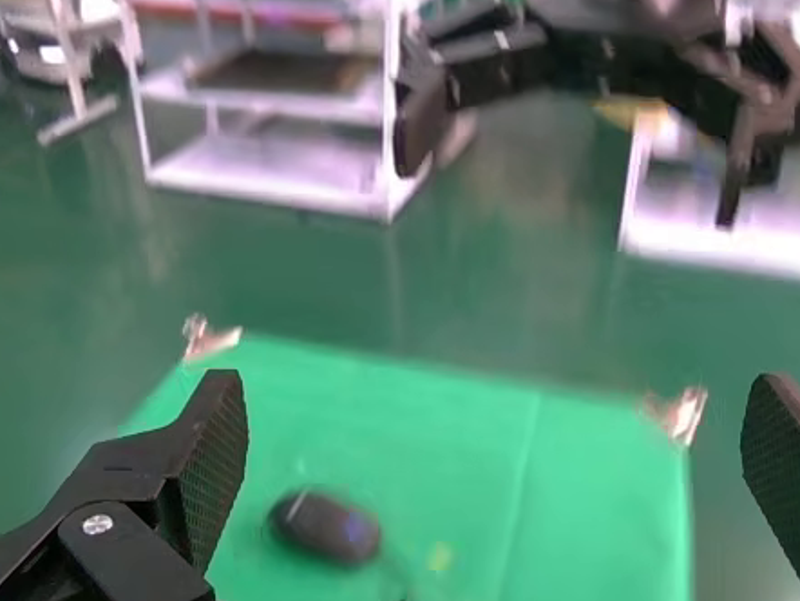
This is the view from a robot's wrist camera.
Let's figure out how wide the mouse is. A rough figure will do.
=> 2 in
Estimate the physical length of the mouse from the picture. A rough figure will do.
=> 4 in
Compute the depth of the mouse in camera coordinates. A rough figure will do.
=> 26 in
